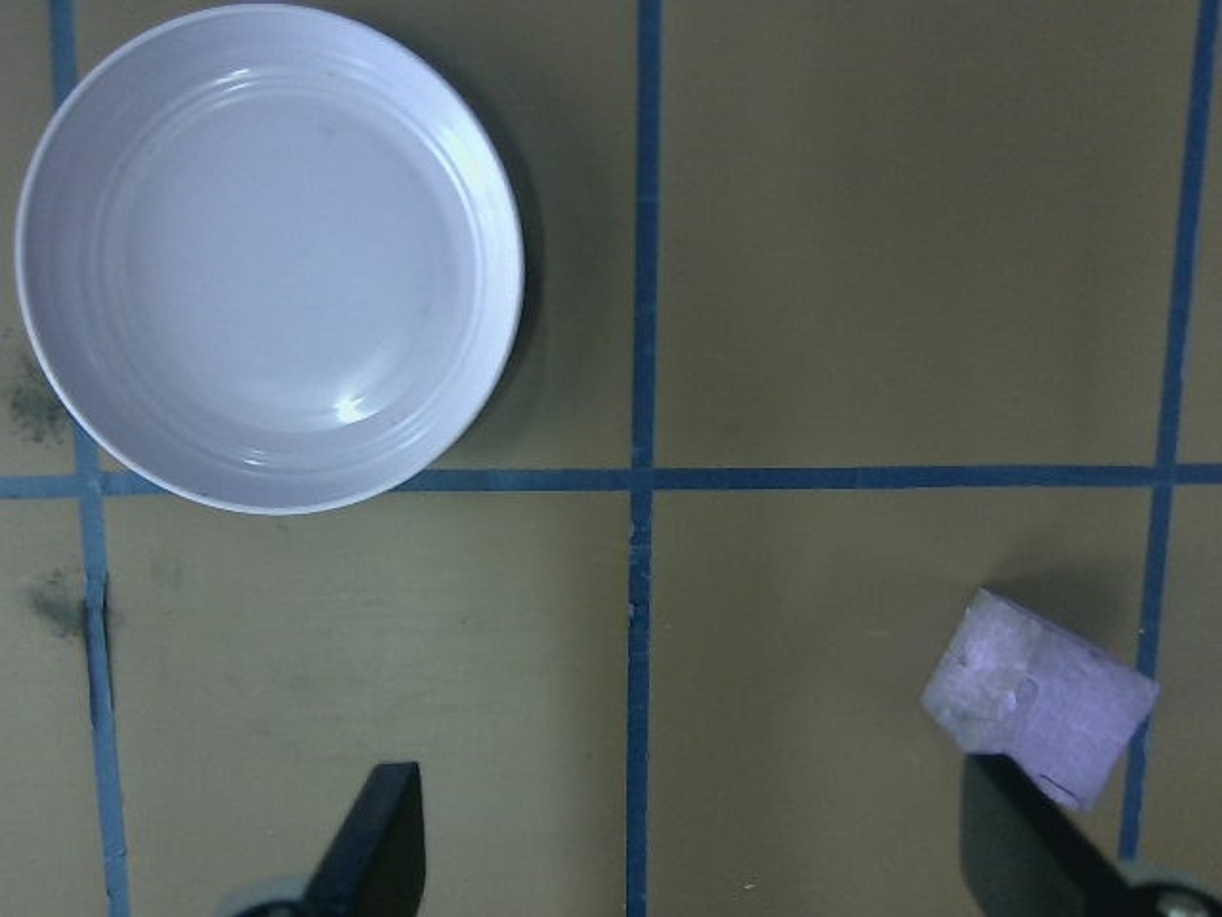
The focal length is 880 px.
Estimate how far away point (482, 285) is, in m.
0.373
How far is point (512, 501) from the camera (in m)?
0.395
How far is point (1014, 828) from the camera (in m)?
0.125
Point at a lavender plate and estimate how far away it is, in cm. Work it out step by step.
Position in the image: (270, 258)
Edge pixels: (14, 259), (524, 259)
Apparent span = 524 − 14 = 510 px
Physical span ≈ 20.1 cm
Distance from the camera = focal length × physical span ÷ apparent span = 880 × 20.1 ÷ 510 = 34.7 cm
